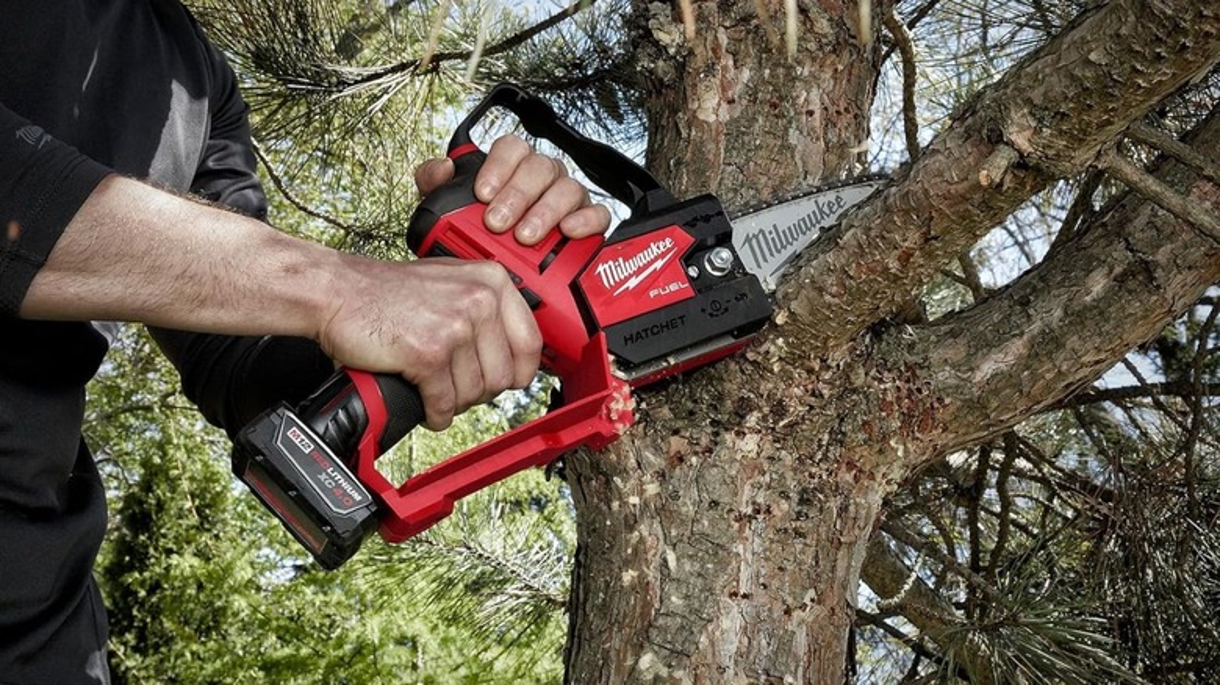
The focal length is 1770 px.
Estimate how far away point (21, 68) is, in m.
1.003
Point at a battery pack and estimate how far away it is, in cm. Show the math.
Pixel: (305, 485)
Opposite edges: (251, 423), (358, 548)
Span in the image = sqrt((358 - 251)**2 + (548 - 423)**2) = 165 px
Actual span ~ 9.0 cm
Distance = focal length * actual span / span in the image = 1770 * 9.0 / 165 = 96.5 cm
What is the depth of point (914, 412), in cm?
106.0
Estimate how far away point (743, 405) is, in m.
1.042
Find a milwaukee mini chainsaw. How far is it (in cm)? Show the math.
Pixel: (581, 324)
Opposite edges: (266, 502), (876, 179)
Span in the image = sqrt((876 - 266)**2 + (502 - 179)**2) = 690 px
Actual span ~ 40.1 cm
Distance = focal length * actual span / span in the image = 1770 * 40.1 / 690 = 102.9 cm
